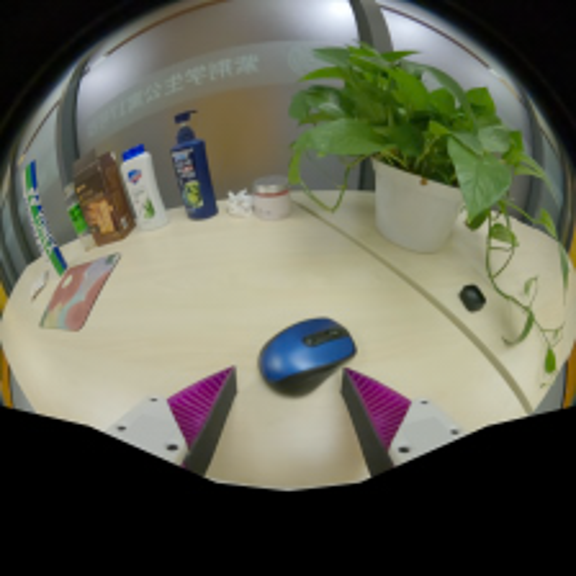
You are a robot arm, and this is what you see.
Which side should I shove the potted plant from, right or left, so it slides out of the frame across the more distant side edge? Right.
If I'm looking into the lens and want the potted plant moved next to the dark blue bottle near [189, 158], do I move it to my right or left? Right.
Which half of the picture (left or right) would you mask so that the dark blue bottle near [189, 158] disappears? Left.
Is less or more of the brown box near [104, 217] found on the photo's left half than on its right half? More.
